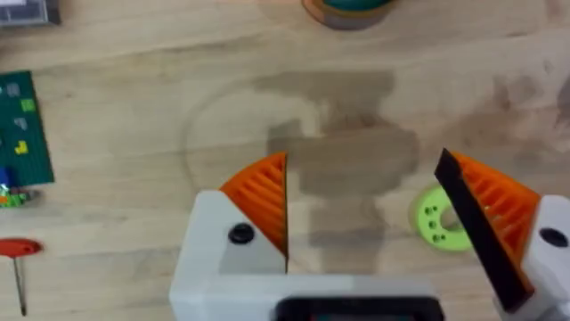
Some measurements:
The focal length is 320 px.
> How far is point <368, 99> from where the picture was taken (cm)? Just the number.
43.1
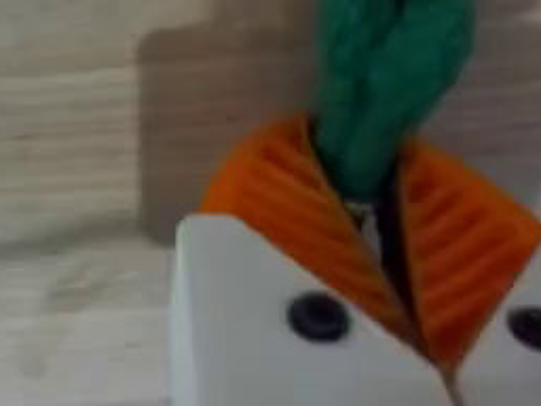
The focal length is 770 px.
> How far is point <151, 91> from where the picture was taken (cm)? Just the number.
18.3
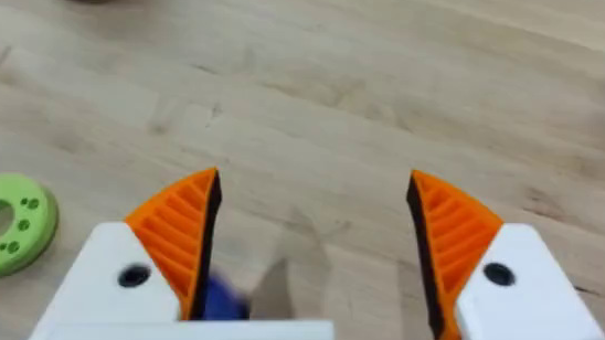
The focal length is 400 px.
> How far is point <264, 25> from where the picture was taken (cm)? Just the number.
42.1
